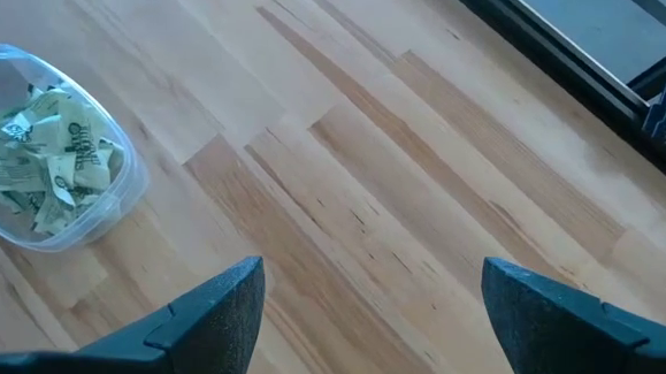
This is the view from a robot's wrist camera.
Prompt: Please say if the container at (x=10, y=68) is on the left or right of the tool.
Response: left

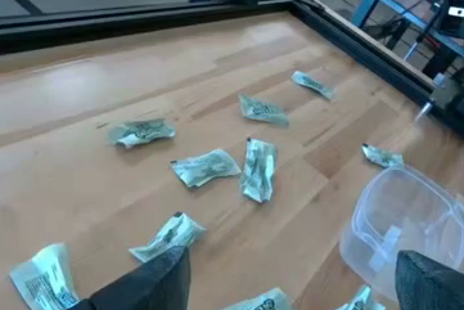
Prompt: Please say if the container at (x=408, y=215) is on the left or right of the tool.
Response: right

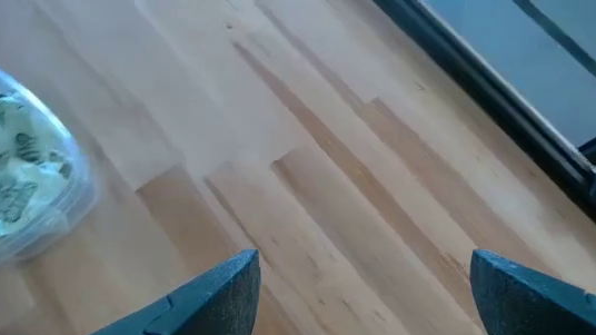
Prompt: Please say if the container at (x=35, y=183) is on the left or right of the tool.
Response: left

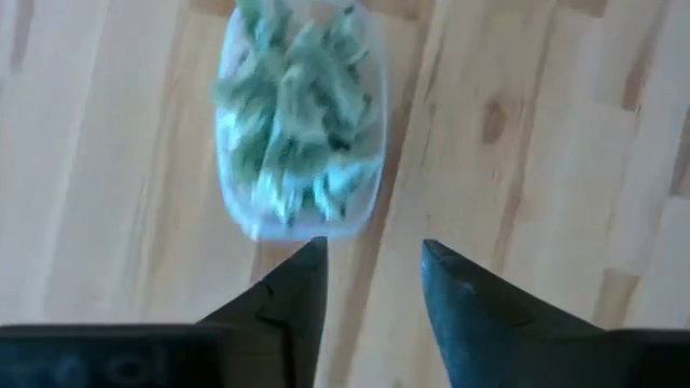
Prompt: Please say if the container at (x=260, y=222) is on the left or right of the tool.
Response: left

